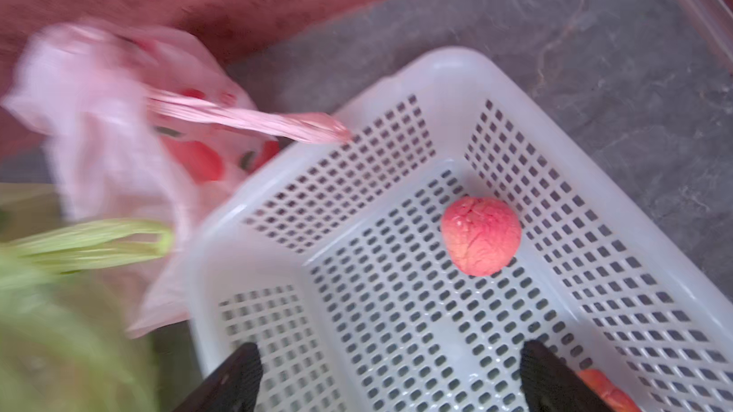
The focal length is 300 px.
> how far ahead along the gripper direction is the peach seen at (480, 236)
~4.7 in
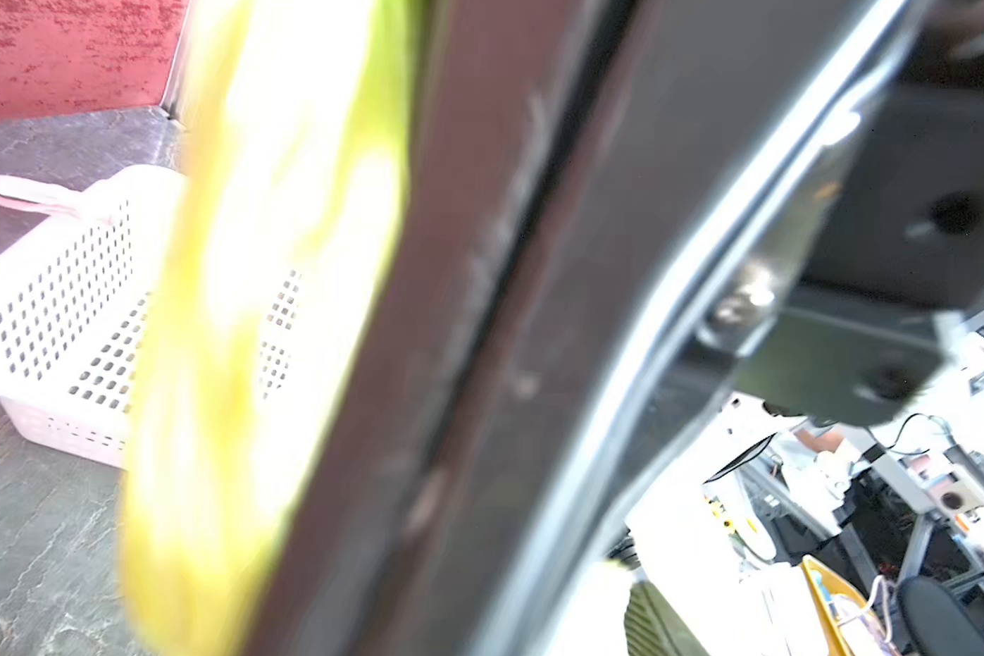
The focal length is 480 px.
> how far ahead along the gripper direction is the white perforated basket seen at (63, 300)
~10.7 in
